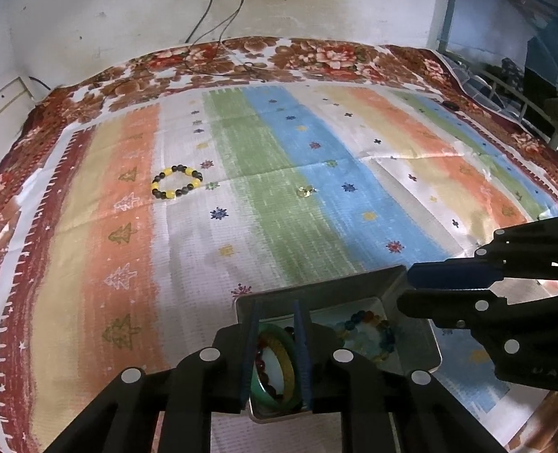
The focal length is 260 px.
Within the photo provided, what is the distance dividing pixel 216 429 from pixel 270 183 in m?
0.314

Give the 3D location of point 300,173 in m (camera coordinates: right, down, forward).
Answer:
(0.034, -0.082, 0.387)

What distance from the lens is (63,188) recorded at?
36.2 centimetres

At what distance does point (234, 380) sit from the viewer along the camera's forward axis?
68 mm

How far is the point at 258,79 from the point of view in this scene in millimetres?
707

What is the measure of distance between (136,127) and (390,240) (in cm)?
56.6

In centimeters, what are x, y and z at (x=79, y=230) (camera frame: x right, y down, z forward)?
(-29.2, 0.0, 29.4)

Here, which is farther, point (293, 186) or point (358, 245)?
point (293, 186)

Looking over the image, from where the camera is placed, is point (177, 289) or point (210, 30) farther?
point (210, 30)

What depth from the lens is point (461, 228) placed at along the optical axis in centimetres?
33.1

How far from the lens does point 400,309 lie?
124 millimetres

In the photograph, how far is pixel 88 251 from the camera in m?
0.270

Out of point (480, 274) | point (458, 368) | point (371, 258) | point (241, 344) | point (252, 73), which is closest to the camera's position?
point (241, 344)

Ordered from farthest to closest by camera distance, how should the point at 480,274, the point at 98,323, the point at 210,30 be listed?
the point at 210,30 > the point at 98,323 > the point at 480,274

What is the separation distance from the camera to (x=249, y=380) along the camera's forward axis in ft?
0.225

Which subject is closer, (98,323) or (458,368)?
(458,368)

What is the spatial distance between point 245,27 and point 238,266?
1.073 m

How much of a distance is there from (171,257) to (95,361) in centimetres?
14.7

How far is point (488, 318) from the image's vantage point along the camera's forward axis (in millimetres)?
78

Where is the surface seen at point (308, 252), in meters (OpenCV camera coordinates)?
(0.033, 0.030, 0.290)

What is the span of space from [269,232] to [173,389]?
10.04 inches

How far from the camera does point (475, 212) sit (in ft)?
1.185

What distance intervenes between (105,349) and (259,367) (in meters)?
0.156
